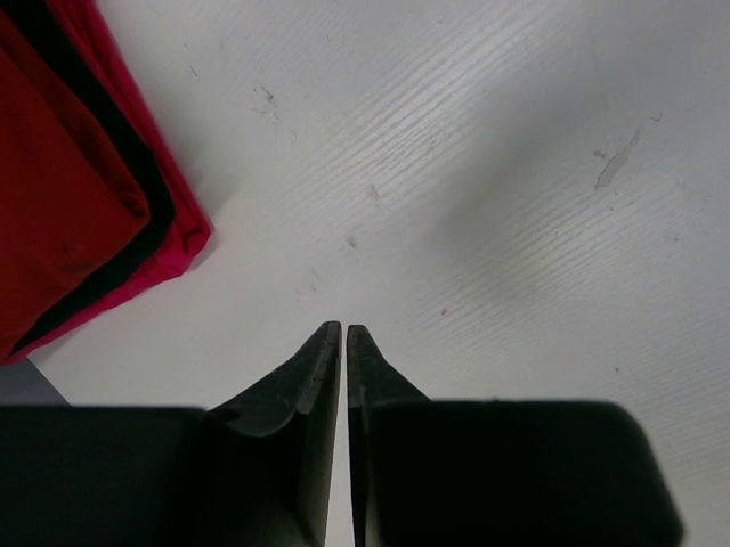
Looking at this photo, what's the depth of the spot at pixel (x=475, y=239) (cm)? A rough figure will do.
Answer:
23 centimeters
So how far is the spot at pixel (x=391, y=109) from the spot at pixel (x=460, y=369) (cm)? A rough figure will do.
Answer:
14 centimeters
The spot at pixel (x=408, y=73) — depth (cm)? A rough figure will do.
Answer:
21 centimeters
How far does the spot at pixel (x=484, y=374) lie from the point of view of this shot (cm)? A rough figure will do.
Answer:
25 centimeters
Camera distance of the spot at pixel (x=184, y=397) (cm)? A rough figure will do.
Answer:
32 centimeters
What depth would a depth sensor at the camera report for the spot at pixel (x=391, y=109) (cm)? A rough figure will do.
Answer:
21 centimeters
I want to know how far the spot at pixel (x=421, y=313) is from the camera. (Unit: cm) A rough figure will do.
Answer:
25 centimeters
